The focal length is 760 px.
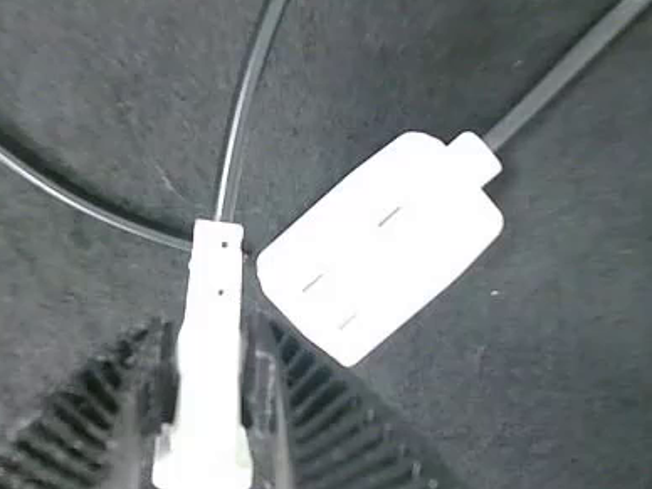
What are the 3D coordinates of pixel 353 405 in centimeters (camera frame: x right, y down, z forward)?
(0.4, 2.3, 10.8)

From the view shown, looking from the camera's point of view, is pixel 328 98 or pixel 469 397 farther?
pixel 469 397

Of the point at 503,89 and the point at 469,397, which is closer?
the point at 503,89

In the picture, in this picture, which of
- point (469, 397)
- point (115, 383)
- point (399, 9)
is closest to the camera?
point (115, 383)

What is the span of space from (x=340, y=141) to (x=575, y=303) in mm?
70

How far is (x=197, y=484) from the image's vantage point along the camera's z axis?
116 millimetres

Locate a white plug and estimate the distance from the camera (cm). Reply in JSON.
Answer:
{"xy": [207, 409], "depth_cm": 12.0}

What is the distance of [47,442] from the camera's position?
3.71 inches

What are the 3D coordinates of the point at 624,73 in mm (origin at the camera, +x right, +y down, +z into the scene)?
(66, -38, 177)

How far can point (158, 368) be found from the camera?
0.116 m

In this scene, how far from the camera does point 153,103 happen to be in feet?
0.574

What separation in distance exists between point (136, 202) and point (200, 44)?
41mm

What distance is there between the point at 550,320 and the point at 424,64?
0.070 m

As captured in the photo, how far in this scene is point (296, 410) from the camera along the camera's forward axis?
107 mm

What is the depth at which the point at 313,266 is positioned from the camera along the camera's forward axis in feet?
0.587

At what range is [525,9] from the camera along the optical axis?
0.172 metres

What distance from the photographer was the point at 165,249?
7.29 inches

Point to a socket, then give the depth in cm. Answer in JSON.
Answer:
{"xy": [383, 244], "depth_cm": 17.8}

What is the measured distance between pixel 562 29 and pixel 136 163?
0.330ft
